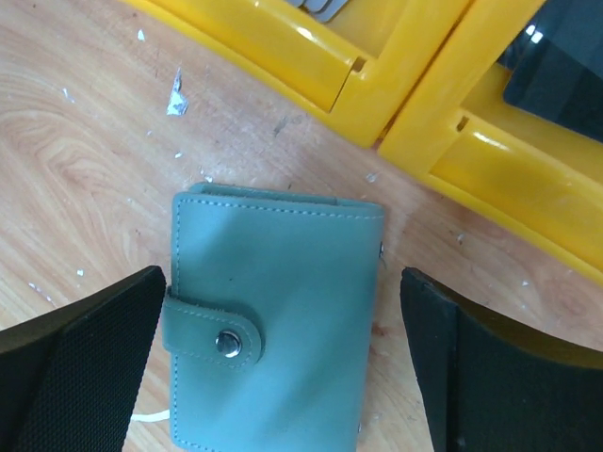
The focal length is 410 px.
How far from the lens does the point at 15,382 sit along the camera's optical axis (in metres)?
0.071

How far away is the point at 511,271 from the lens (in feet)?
0.493

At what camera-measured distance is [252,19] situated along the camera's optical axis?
10.6 cm

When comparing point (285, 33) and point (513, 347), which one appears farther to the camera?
point (285, 33)

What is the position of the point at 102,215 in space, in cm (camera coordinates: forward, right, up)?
(17.0, -8.4, 0.5)

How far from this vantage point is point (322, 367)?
0.143 meters

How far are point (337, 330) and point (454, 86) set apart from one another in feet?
0.285

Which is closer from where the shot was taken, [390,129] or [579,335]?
[390,129]

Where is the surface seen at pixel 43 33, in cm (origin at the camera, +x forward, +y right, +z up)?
(15.9, -10.3, 7.7)

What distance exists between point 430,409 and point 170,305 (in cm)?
9.0

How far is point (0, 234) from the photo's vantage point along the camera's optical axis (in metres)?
0.178

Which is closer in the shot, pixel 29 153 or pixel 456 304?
pixel 456 304

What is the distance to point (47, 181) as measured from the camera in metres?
0.170

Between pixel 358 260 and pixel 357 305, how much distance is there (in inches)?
0.63

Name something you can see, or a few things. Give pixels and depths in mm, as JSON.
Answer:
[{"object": "sage-green card holder", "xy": [279, 282], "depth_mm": 138}]

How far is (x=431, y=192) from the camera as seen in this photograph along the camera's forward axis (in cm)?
14.9

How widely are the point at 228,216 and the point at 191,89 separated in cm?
5.5

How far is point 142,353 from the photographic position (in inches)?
5.06
